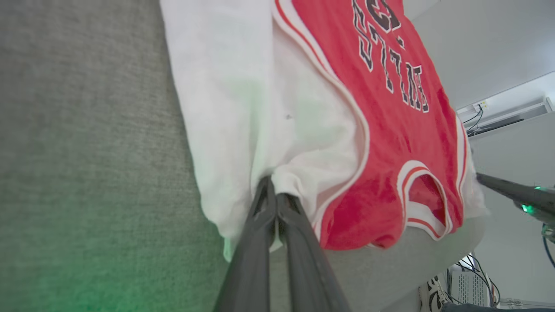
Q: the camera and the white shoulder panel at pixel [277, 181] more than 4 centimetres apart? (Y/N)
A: Y
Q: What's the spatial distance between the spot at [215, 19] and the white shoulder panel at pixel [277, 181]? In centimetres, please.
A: The real-world distance between the spot at [215, 19] and the white shoulder panel at pixel [277, 181] is approximately 7.5 centimetres.
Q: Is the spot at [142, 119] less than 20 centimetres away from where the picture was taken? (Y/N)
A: Y
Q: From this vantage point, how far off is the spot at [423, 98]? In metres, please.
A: The z-distance from the camera to the spot at [423, 98] is 0.242 metres.
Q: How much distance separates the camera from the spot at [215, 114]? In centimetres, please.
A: The estimated depth of the spot at [215, 114] from the camera is 8.7 centimetres.
